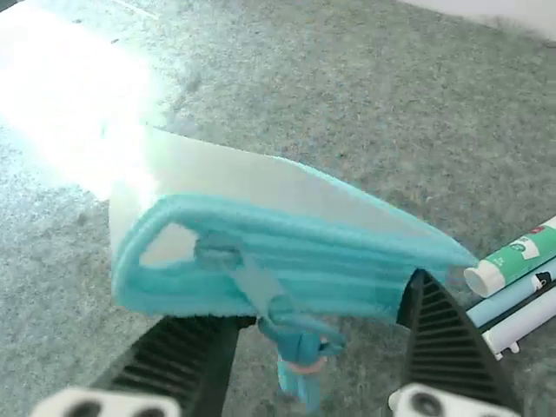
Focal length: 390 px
Is the spot at pixel (30, 142) or is the spot at pixel (352, 183) the farther one from the camera?
The spot at pixel (30, 142).
In three-dimensional space, how far apart are the spot at pixel (25, 190) and the spot at pixel (30, 142)? Use cm. Write numbers in words.
Six centimetres.
Depth reading at the spot at pixel (25, 190)? Use cm. Write numbers in words.
Thirty-two centimetres.
Which is at less depth: the spot at pixel (433, 165) or the spot at pixel (422, 70)?
The spot at pixel (433, 165).
distance from the spot at pixel (422, 70) to the spot at pixel (440, 89)? Use cm. Write numbers in words.
Three centimetres.
Determine whether the spot at pixel (360, 113) is positioned at a distance of less than 70 centimetres from the camera. Return a boolean.
True
Would you say the spot at pixel (440, 89) sits under 60 centimetres away from the camera? Return a boolean.
True
